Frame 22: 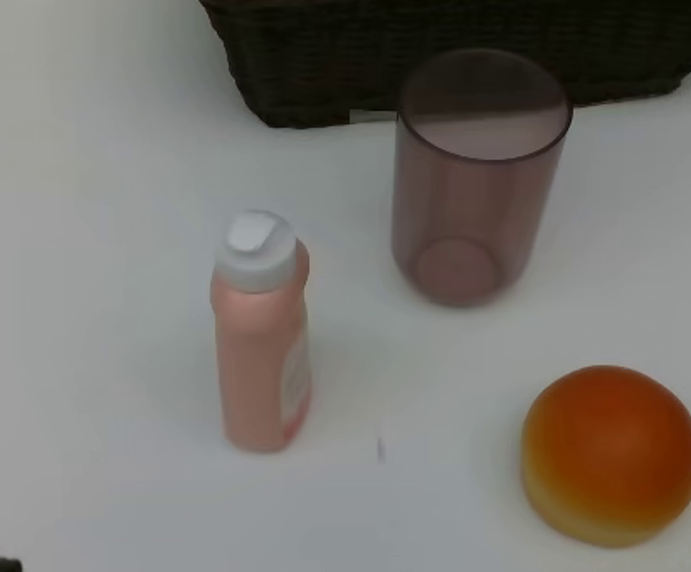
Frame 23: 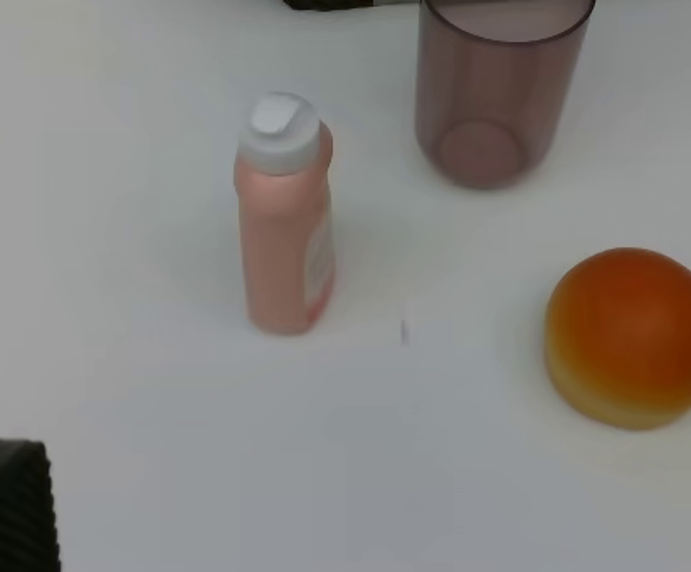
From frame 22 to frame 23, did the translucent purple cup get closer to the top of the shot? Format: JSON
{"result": "yes"}
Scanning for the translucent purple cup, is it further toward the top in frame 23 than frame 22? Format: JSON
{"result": "yes"}
